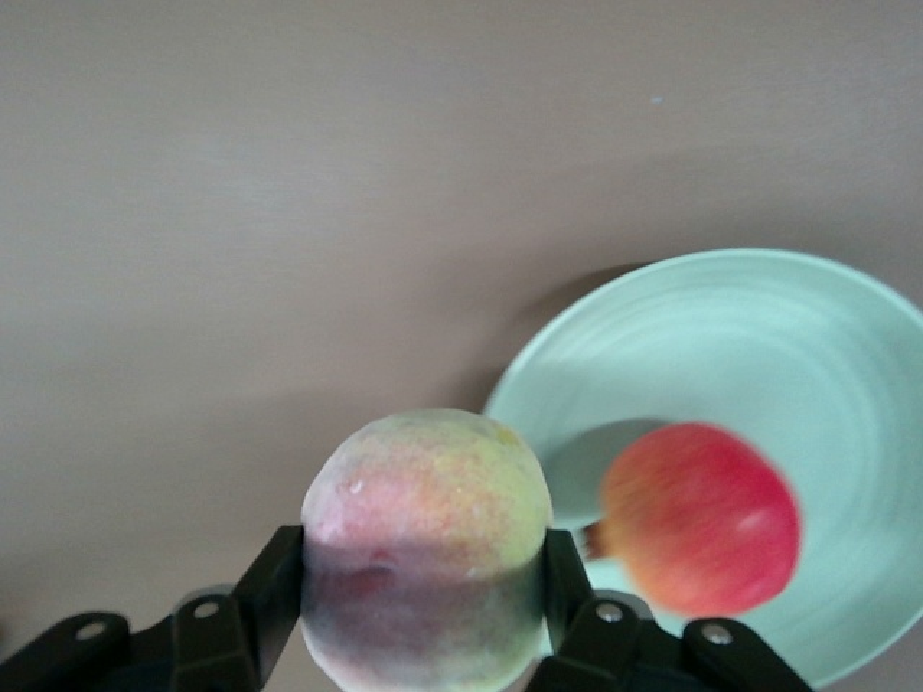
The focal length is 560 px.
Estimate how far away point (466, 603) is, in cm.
13.8
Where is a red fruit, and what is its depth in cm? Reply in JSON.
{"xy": [700, 522], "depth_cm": 21.1}
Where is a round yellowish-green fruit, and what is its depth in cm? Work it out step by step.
Position in the image: (427, 511)
Edges: (305, 550), (540, 550)
Apparent size = 540 - 305 = 235 px
True size ≈ 6.3 cm
Distance = focal length * true size / apparent size = 560 * 6.3 / 235 = 15.0 cm
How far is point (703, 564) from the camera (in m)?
0.209
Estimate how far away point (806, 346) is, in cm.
25.7
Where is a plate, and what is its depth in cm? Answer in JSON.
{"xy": [783, 346], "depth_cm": 25.8}
